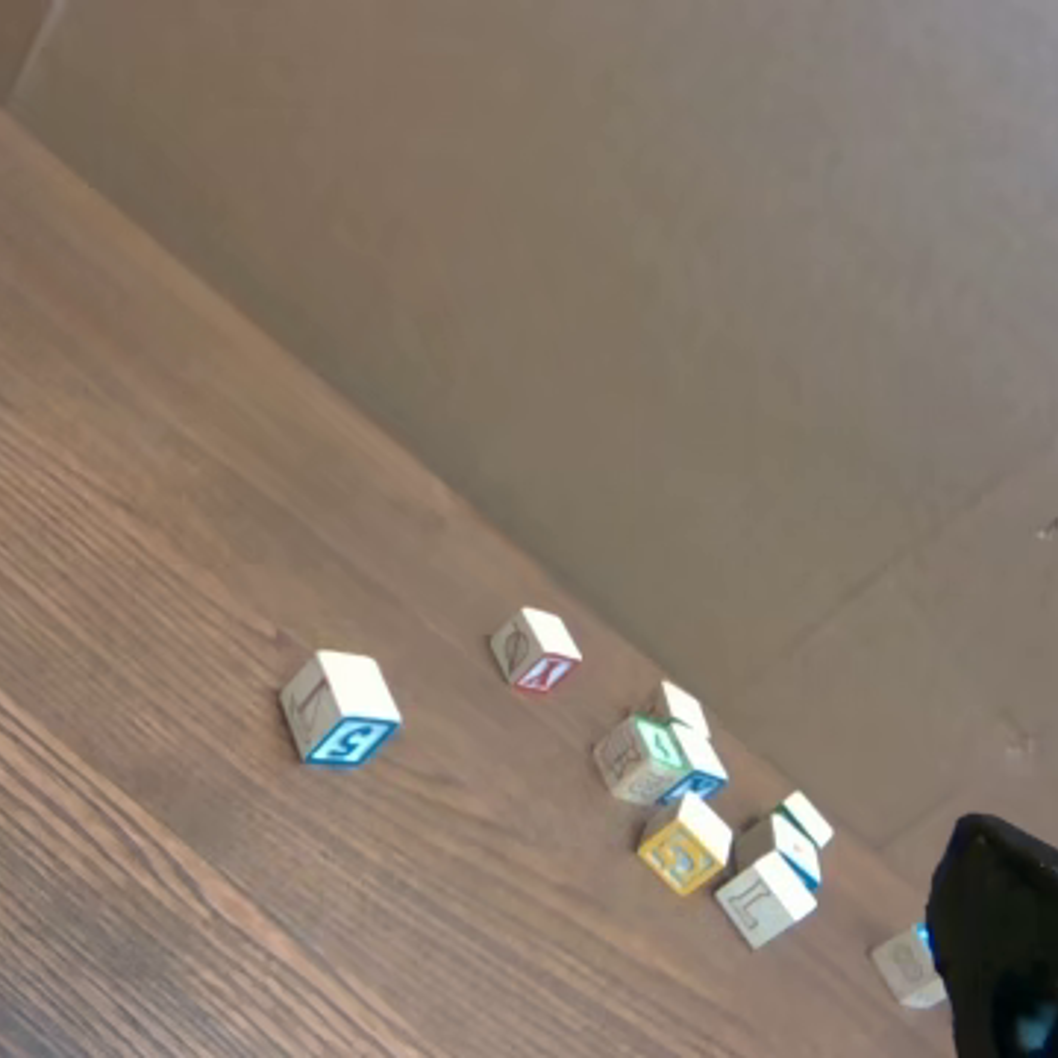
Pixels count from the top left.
Question: Given the smooth butterfly cube at pixel (689, 836) and the cream cube at pixel (336, 700), return the one farther from the camera.
Answer: The smooth butterfly cube.

Question: Estimate the smooth butterfly cube at pixel (689, 836)'s real width, not how big it looks in the image. Report lengths in m.
Answer: 0.036 m.

Question: Distance between the cream cube at pixel (336, 700) and the smooth butterfly cube at pixel (689, 836) please
Report lengths in m.
Answer: 0.200 m.

Question: is the cream cube at pixel (336, 700) over 0.022 m wide
Answer: Yep.

